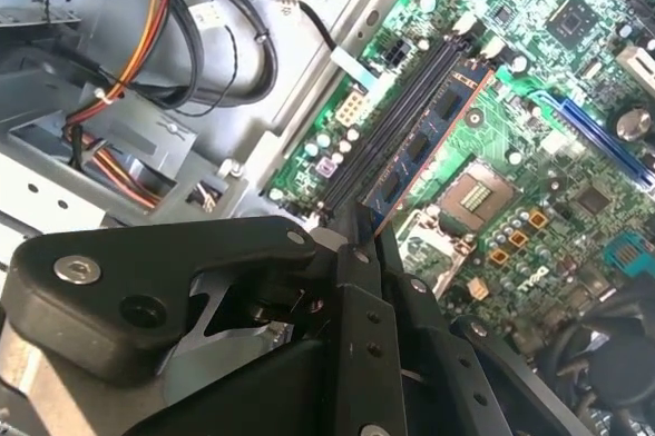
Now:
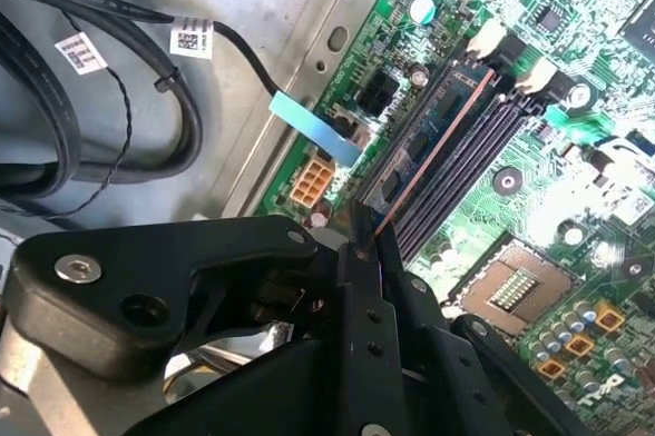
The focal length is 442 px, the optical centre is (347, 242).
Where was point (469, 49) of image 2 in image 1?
[454, 29]
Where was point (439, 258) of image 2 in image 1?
[427, 168]
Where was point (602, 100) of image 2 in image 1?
[533, 67]
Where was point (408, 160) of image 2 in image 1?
[412, 101]
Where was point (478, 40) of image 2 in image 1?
[459, 23]
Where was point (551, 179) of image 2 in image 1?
[502, 118]
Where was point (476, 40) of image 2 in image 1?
[458, 23]
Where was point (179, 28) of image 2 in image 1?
[280, 3]
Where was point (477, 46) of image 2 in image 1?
[458, 27]
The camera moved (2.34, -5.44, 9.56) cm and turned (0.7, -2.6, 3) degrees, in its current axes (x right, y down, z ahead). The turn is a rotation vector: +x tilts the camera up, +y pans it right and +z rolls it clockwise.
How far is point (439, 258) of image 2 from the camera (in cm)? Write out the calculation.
In image 1: (427, 168)
Lens distortion: small
With the camera's turn undone = (427, 168) rotated by (-0.7, 2.6, -3) degrees = (444, 168)
Shift in y = 168 - 258 = -90 px
Pixels from centre = 168 - 242 = -74 px
Depth = (focal length * move down - pixels from centre * move ahead) / shift = (442 * (-5.44) - (-74) * 9.56) / (-90) = (-2404.48 - (-707.44)) / (-90) = -1697.04 / (-90) = 18.9 cm
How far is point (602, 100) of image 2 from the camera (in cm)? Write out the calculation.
In image 1: (533, 67)
Lens distortion: small
With the camera's turn undone = (533, 67) rotated by (-0.7, 2.6, -3) degrees = (547, 60)
Shift in x = 547 - 602 = -55 px
Pixels from centre = 547 - 347 = 200 px
Depth = (focal length * move right - pixels from centre * move ahead) / shift = (442 * 2.34 - 200 * 9.56) / (-55) = (1034.28 - 1912) / (-55) = -877.72 / (-55) = 16.0 cm
